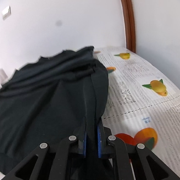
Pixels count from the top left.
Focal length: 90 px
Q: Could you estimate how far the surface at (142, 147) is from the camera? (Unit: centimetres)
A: 5.7 cm.
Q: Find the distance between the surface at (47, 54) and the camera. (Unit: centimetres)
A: Depth: 53.6 cm.
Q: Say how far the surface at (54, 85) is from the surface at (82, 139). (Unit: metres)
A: roughly 0.193 m
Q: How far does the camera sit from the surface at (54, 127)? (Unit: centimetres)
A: Roughly 15.2 cm from the viewpoint.
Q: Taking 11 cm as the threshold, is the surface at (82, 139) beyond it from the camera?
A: no
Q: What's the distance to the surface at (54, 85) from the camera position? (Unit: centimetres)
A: The surface at (54, 85) sits about 23.9 cm away.
